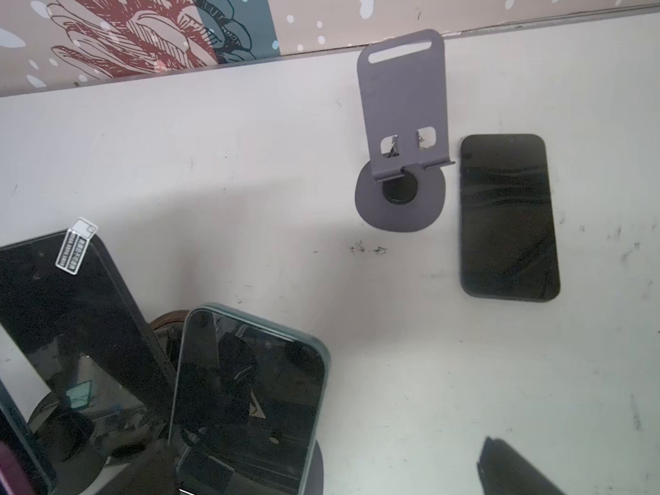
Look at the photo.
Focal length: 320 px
If the teal-edged phone @ [246, 412] were spun around to face directly away from the black phone @ [509, 218], which side of the picture would it be facing, left or right?
left
After rotating the frame by 180°, which direction from the black phone @ [509, 218], right or left, would you look to find the teal-edged phone @ [246, 412]?
right
If a background remover erased everything farther away than the nearer of the teal-edged phone @ [246, 412] and the black phone @ [509, 218], would the teal-edged phone @ [246, 412] survive?
yes
